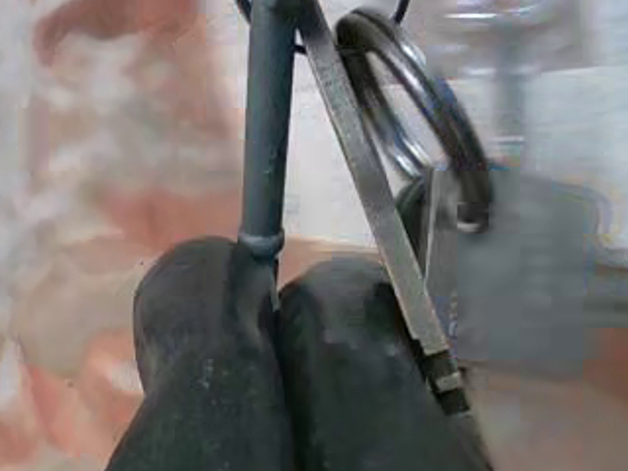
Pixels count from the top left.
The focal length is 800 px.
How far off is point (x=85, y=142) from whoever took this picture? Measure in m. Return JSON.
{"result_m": 0.198}

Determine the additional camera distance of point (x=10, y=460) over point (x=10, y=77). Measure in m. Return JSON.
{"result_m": 0.076}

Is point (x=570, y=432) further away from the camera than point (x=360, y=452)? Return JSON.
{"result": true}

